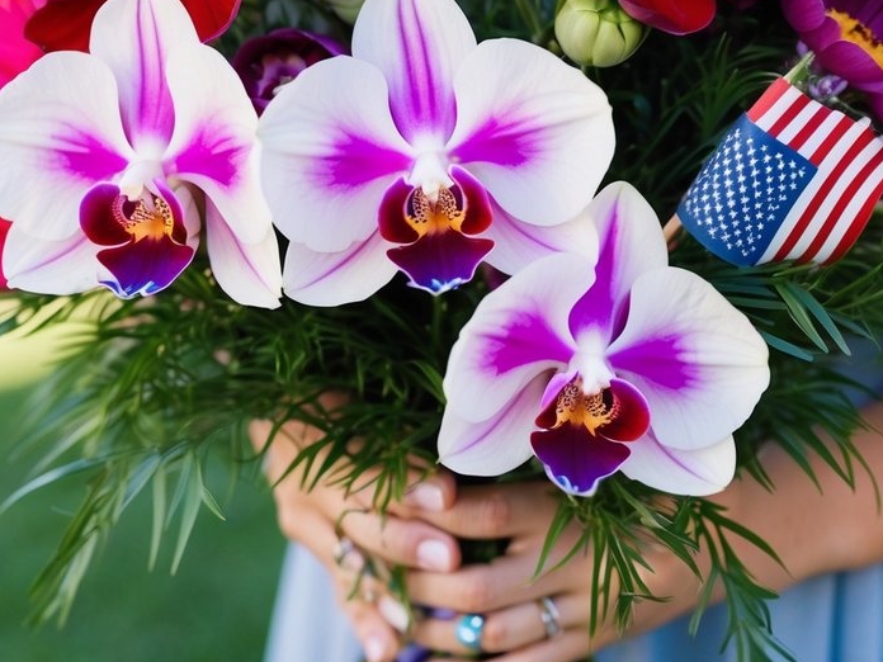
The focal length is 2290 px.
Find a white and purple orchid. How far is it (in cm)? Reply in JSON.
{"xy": [429, 154], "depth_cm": 61.6}
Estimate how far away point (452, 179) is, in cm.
61.1
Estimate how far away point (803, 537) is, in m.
0.784
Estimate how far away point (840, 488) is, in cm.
79.5
